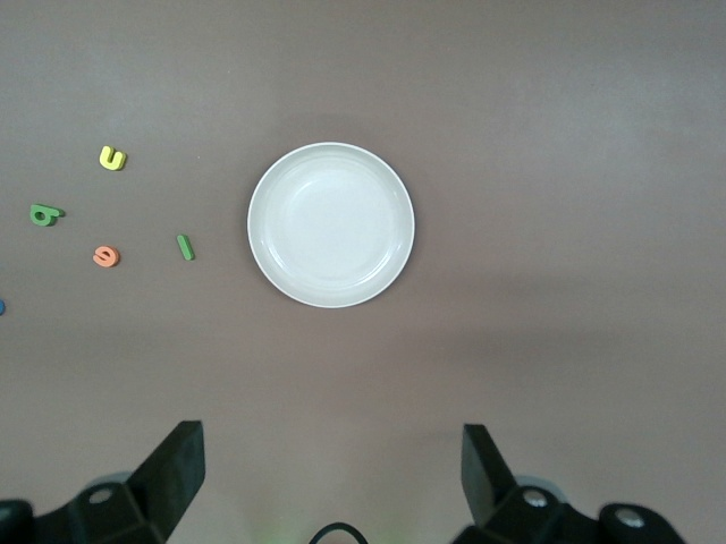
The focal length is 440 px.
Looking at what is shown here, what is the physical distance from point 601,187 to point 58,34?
0.665m

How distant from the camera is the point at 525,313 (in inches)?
23.10

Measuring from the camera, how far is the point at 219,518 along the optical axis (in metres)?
0.635

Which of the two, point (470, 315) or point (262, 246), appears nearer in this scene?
point (262, 246)

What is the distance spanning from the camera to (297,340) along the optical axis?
57.9cm

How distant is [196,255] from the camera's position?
54.8cm

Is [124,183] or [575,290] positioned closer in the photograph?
[124,183]

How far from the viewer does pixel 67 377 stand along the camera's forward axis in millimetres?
575

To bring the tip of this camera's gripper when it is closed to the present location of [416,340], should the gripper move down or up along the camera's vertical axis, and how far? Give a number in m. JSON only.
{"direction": "down", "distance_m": 0.029}

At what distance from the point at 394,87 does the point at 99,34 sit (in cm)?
33.7

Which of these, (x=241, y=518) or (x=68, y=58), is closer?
(x=68, y=58)

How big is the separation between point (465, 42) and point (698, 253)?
1.360ft

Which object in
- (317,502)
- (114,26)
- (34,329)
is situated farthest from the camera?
(317,502)

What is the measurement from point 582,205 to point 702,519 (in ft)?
1.774

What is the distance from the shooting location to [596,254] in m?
0.574

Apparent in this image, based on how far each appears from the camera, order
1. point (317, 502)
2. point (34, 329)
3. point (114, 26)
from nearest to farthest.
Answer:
point (114, 26) → point (34, 329) → point (317, 502)

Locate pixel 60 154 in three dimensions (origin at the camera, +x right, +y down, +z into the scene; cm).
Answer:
(-36.0, -14.1, 51.2)

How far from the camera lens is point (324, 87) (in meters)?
0.512

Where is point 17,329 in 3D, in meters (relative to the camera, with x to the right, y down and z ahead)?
(-0.446, 0.071, 0.556)

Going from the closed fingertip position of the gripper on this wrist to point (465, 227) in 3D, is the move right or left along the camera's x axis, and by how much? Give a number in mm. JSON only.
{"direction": "right", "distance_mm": 137}

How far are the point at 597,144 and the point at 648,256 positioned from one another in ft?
0.550

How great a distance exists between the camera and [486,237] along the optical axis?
1.841ft

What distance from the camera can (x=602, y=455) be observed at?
64.1cm

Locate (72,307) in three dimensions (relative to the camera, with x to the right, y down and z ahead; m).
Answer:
(-0.374, 0.043, 0.554)

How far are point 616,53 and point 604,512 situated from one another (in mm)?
583

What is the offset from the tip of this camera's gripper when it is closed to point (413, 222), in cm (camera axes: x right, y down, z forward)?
(6.8, -12.1, 36.5)

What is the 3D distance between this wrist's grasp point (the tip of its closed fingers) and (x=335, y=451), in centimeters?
49.5
